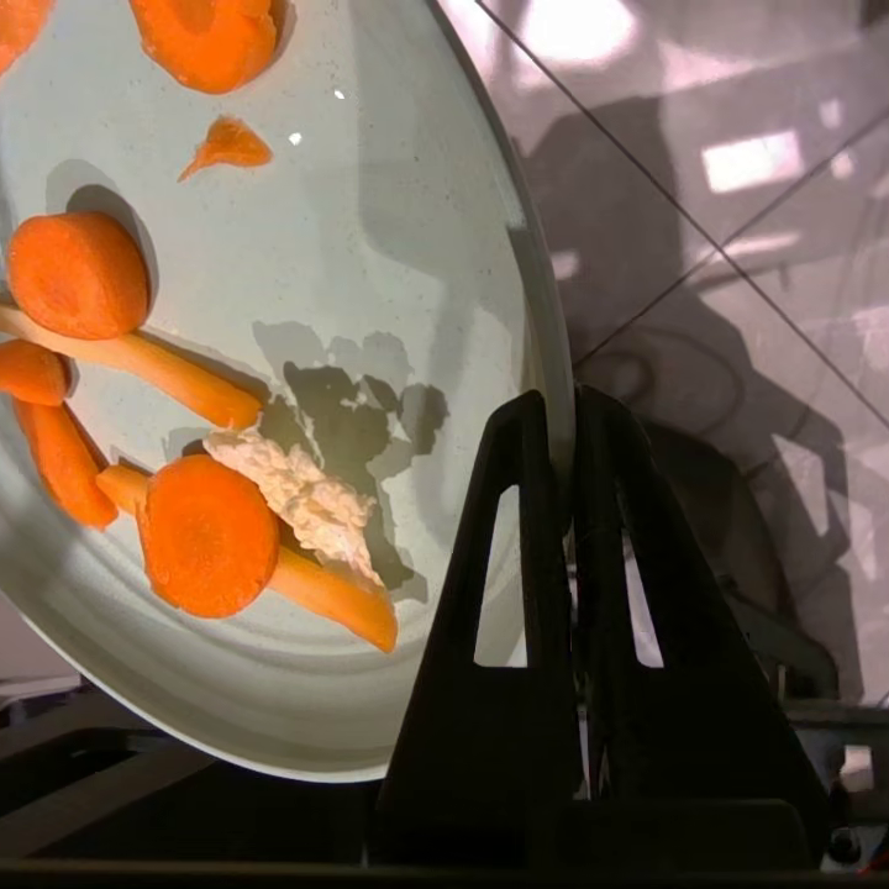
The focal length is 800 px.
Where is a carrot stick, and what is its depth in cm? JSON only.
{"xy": [221, 403], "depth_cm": 16.9}
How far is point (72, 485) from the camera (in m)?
0.19
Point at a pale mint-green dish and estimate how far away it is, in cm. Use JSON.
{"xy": [347, 261], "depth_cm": 14.5}
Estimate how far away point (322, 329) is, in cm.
15.5
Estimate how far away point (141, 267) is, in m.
0.17
